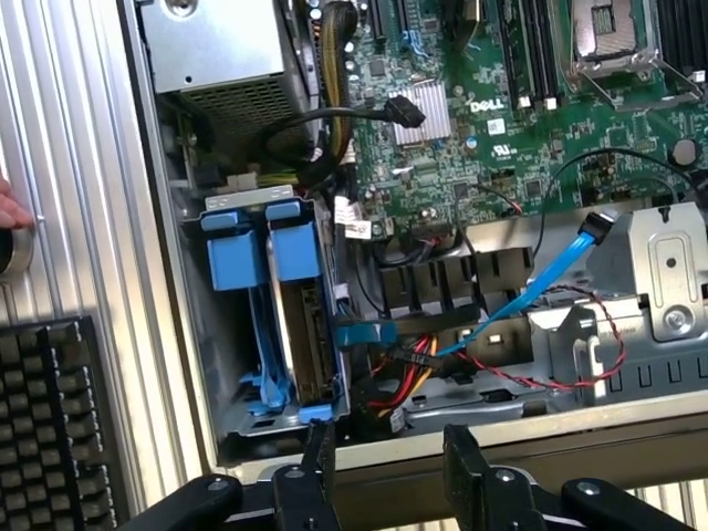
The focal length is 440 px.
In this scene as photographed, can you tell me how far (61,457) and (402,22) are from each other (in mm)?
447

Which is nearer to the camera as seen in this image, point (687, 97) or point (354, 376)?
point (354, 376)

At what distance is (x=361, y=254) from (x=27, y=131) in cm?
31.3

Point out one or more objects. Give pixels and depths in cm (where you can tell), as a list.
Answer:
- disk (302, 331): 22.8 cm
- case wall (575, 443): 21.1 cm
- blue SATA cable (553, 270)

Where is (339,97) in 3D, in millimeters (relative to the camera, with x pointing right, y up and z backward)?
(-9, 109, -275)

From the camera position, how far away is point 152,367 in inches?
15.26

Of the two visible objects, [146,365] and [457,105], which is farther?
[146,365]

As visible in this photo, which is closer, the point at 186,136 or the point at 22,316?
the point at 186,136

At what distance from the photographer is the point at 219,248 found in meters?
0.22

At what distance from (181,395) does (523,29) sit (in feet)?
1.38

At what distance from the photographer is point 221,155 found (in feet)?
0.88

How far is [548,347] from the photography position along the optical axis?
11.04 inches

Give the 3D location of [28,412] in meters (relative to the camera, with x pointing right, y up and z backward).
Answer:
(-0.269, -0.117, -0.356)

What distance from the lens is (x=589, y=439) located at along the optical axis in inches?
8.30

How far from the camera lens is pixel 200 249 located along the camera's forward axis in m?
0.23

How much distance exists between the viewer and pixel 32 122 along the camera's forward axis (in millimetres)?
378

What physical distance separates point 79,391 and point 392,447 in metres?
0.29

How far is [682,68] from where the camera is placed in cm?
34.2
